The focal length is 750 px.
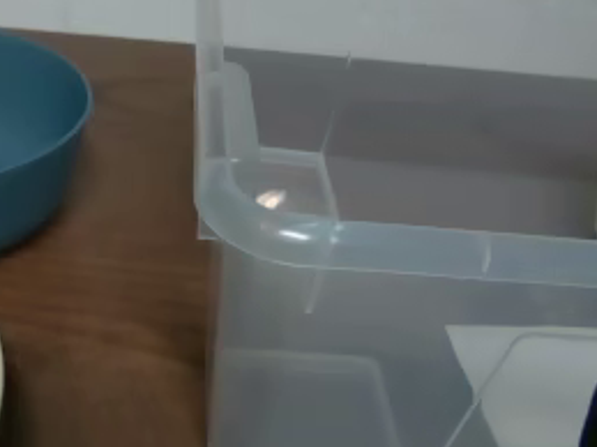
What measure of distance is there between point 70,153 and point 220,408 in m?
0.15

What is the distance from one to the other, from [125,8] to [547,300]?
457 mm

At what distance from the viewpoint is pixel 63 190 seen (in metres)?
0.36

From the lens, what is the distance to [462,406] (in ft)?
0.82

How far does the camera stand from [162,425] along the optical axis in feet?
0.98

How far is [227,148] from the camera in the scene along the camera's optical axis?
209mm

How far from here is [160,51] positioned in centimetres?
57.9

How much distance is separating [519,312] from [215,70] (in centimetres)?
11.9

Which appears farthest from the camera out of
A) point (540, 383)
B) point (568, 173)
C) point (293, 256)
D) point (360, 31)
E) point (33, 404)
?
point (568, 173)

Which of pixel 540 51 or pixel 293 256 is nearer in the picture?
pixel 293 256

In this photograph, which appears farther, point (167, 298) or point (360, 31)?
point (360, 31)

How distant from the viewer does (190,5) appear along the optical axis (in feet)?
1.91

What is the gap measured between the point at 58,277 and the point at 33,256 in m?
0.02

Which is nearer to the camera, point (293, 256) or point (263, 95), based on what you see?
point (293, 256)

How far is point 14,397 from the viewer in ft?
0.96

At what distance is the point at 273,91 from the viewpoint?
17.66 inches

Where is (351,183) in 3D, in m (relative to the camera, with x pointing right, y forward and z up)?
(0.031, 0.464, 0.025)

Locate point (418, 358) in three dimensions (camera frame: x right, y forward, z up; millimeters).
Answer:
(34, 231, -39)

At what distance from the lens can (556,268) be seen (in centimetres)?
20.0

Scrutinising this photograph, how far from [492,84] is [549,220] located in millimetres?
89

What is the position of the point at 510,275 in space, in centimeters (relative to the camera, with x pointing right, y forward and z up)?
(5.2, 19.7, -1.2)

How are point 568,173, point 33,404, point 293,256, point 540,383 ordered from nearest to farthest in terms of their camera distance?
point 293,256 < point 540,383 < point 33,404 < point 568,173

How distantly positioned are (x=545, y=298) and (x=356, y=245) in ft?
0.19
